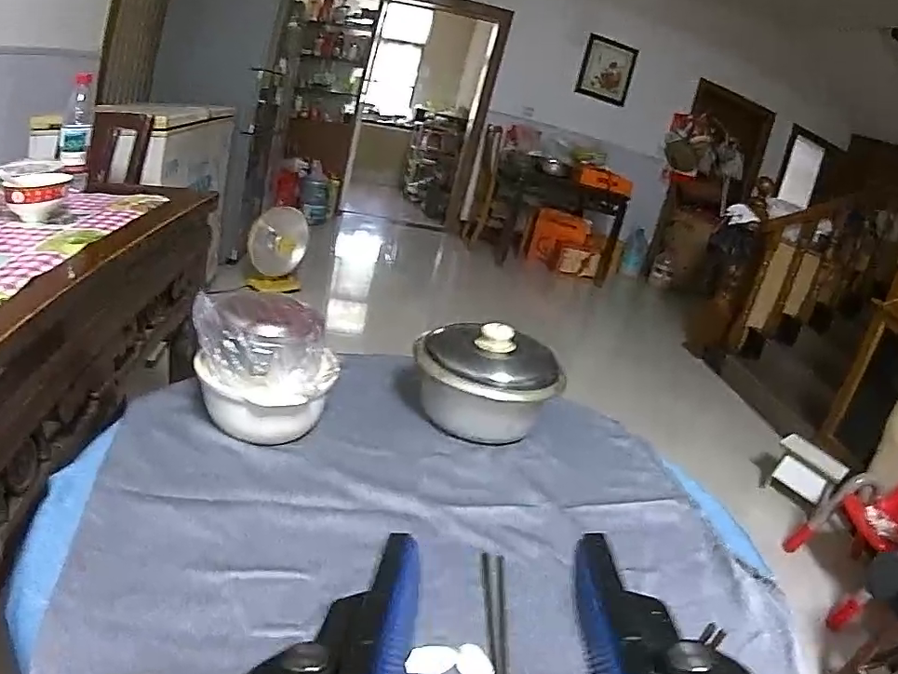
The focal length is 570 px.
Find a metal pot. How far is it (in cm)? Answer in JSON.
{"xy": [489, 380], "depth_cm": 73.8}
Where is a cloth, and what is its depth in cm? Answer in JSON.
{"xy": [210, 552], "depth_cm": 48.8}
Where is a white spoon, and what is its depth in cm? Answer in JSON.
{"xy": [474, 666], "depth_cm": 45.9}
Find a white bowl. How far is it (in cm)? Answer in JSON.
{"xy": [247, 413], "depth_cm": 62.2}
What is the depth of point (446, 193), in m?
4.865
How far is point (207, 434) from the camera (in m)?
0.642
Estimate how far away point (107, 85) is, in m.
1.830
